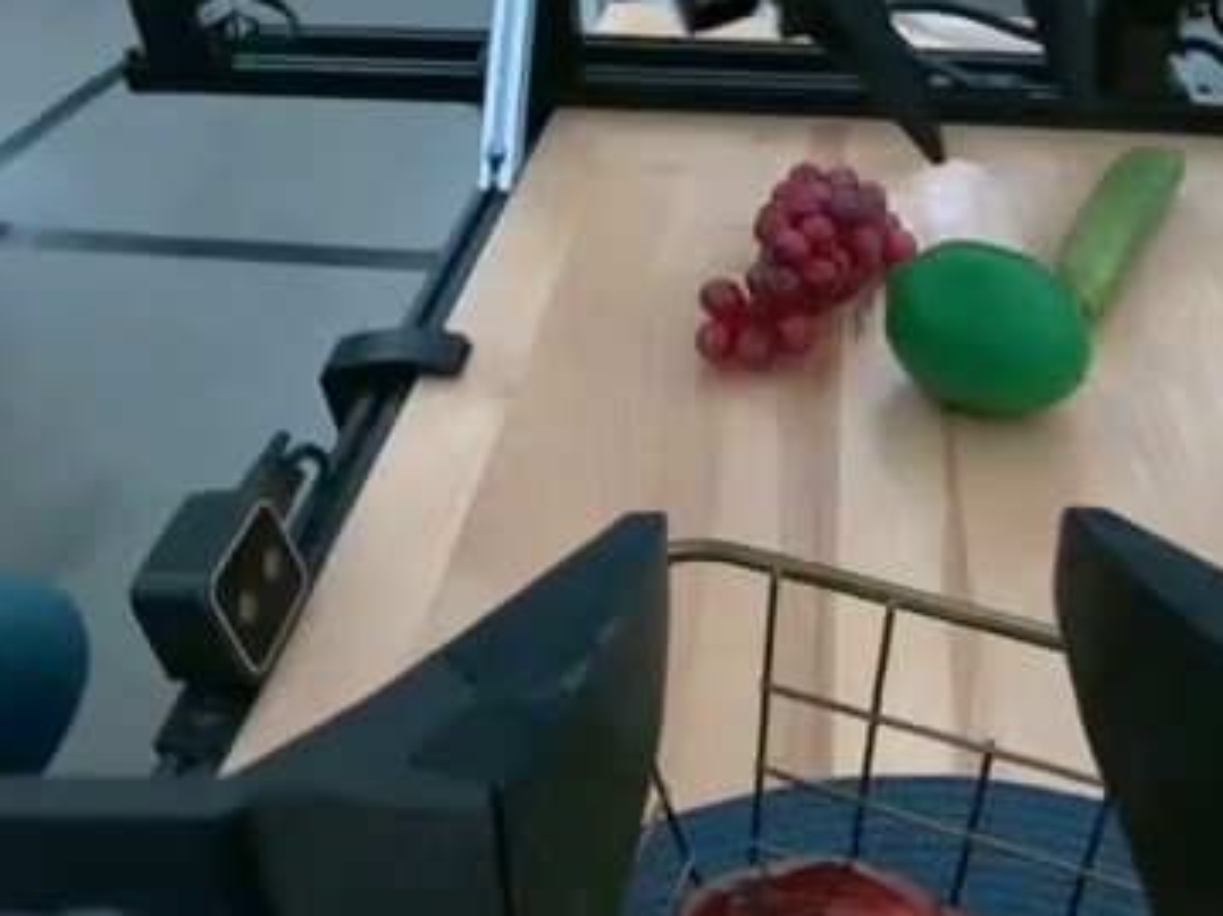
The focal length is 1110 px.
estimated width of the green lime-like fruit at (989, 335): 78 mm.
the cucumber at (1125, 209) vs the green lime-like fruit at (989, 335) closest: The green lime-like fruit.
